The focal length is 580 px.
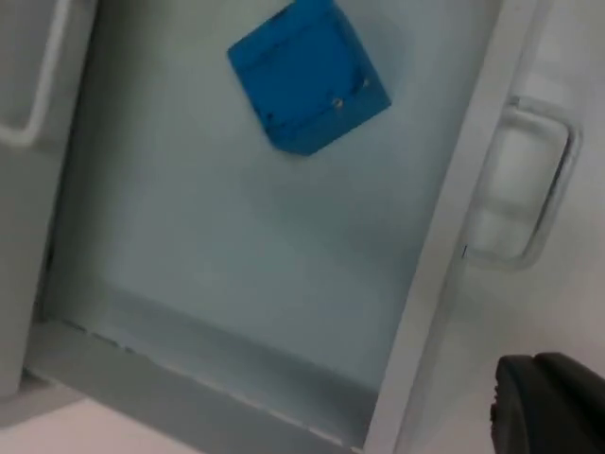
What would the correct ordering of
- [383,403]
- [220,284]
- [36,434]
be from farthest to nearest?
[36,434] > [220,284] > [383,403]

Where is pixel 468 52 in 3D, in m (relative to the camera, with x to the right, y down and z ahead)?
(0.076, -0.086, 0.272)

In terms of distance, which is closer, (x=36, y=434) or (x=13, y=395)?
(x=13, y=395)

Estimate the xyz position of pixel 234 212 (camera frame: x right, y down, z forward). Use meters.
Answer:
(-0.041, -0.015, 0.336)

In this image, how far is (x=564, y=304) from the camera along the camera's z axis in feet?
0.82

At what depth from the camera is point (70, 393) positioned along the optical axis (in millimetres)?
346

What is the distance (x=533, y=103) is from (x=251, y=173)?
151 mm

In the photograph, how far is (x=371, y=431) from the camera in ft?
0.76

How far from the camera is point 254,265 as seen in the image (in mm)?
329

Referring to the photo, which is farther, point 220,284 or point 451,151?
point 220,284

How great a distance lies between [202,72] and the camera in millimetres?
335

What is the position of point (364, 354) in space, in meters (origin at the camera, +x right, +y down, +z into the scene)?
(0.030, 0.060, 0.297)

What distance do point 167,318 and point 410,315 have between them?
0.614ft

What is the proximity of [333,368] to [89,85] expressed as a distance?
23.9 centimetres

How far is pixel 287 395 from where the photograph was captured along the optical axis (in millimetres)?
318

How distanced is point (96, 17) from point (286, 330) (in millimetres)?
234

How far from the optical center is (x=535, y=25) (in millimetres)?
258

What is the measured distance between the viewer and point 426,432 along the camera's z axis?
28.2 cm

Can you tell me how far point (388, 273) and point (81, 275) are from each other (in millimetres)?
211

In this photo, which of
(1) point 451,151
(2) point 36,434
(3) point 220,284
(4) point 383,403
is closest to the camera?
(4) point 383,403

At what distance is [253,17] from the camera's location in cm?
32.2

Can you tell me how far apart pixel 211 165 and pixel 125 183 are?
64mm

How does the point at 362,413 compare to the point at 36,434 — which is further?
the point at 36,434
